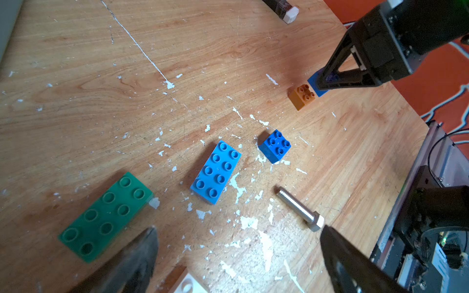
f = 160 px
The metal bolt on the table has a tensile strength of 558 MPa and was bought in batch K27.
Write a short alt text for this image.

Toy bricks and a bolt lie on a scuffed wooden table beside a black robot gripper.

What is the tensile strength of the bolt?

558 MPa

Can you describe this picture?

A worn wooden tabletop holds a few plastic toy bricks and a metal bolt, with a black robotic gripper reaching in at the upper right.

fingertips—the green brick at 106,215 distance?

Close to 12.3cm.

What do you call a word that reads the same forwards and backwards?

A word that reads the same in both directions is called a palindrome.

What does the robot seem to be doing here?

Handling toy bricks

